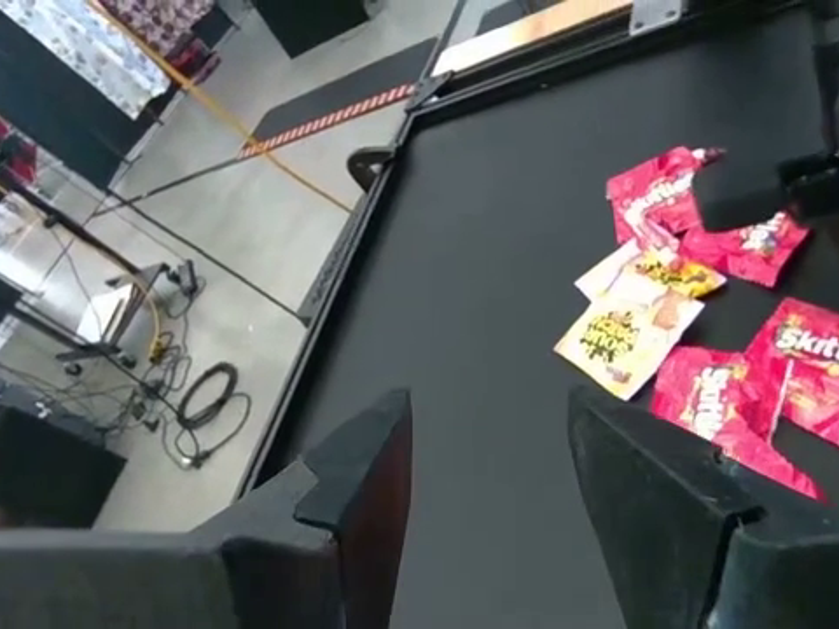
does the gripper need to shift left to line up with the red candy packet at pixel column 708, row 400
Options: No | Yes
No
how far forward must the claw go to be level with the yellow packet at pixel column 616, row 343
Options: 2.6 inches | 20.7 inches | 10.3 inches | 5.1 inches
10.3 inches
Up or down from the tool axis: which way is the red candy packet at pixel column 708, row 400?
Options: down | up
down
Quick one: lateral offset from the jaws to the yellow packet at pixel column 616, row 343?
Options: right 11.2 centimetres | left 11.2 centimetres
right 11.2 centimetres
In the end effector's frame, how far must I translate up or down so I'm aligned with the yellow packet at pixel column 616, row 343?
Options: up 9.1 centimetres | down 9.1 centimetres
down 9.1 centimetres
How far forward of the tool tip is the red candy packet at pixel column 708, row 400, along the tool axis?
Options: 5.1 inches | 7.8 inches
7.8 inches
